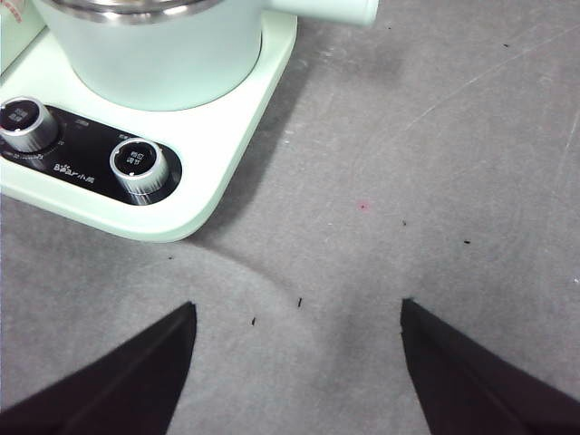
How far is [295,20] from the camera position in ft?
1.188

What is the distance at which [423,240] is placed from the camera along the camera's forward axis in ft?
1.120

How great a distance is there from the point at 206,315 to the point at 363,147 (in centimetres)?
20.3

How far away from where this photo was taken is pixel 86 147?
0.288 meters

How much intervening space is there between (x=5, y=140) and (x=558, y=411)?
0.325 m

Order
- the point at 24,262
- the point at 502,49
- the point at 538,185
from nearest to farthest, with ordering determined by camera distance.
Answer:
the point at 24,262
the point at 538,185
the point at 502,49

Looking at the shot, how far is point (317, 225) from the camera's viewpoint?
1.115 feet

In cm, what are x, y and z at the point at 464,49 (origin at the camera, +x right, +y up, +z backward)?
(18.0, 18.0, -44.2)

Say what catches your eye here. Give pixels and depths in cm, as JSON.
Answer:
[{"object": "steamer", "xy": [155, 54], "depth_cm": 25.9}]

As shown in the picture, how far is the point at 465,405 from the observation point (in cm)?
8.3

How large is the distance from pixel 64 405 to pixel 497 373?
3.15 inches

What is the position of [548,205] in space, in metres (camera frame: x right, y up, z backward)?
(0.224, 0.010, -0.367)

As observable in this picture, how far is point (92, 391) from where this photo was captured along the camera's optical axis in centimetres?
7.5

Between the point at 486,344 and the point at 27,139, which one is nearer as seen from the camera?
the point at 27,139

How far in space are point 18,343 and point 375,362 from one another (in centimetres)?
25.0

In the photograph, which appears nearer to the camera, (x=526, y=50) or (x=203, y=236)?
(x=203, y=236)

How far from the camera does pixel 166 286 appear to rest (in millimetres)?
308

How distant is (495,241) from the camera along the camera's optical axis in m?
0.347
